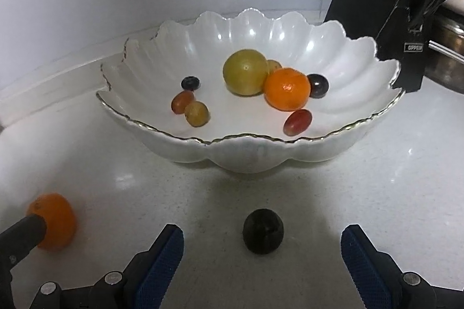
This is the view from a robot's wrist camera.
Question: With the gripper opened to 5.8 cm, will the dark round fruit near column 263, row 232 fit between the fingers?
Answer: Yes

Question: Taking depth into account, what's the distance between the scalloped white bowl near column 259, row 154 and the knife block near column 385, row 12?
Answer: The actual distance between the scalloped white bowl near column 259, row 154 and the knife block near column 385, row 12 is close to 24 cm.

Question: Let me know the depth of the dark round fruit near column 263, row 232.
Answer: The distance from the camera to the dark round fruit near column 263, row 232 is 14 cm.

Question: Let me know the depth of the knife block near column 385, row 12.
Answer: Looking through the camera, the knife block near column 385, row 12 is about 23 cm away.

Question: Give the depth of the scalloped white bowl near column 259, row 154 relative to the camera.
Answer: From where the picture was taken, the scalloped white bowl near column 259, row 154 is about 14 cm away.

